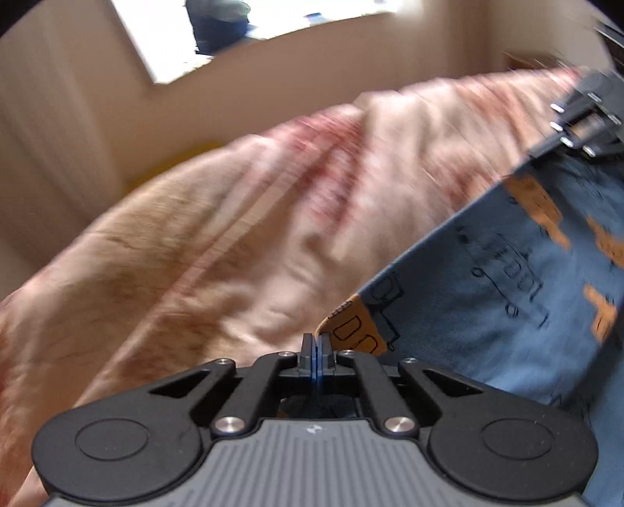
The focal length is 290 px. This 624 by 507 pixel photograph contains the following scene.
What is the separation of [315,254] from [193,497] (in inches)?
7.57

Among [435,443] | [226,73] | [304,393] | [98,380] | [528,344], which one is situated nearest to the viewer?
[435,443]

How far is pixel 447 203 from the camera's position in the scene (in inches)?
8.51

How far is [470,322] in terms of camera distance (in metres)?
0.17

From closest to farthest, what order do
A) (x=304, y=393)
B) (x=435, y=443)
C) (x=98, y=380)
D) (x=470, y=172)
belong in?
(x=435, y=443)
(x=304, y=393)
(x=98, y=380)
(x=470, y=172)

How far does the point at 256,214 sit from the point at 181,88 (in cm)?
125.2

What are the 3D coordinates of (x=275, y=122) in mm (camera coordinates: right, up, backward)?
(-199, 756, -1348)

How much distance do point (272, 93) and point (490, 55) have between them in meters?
1.31

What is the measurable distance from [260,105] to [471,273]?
1.40m

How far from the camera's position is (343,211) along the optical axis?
0.23 metres

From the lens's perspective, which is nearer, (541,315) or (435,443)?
(435,443)

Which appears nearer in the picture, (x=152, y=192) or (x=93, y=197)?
(x=152, y=192)

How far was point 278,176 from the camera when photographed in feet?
0.85

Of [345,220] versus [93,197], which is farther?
[93,197]

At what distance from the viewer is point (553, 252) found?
178 mm

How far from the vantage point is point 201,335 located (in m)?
0.20

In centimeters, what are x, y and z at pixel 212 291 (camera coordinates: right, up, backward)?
(-7.7, -1.6, -21.0)

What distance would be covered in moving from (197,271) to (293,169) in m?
0.13

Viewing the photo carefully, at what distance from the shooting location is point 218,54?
0.99 meters

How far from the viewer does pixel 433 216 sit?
0.21 metres

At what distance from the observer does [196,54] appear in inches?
42.70

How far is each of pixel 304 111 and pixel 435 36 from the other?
0.84 m

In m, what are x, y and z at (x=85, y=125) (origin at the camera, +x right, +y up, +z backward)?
(-1.009, 0.638, -0.868)
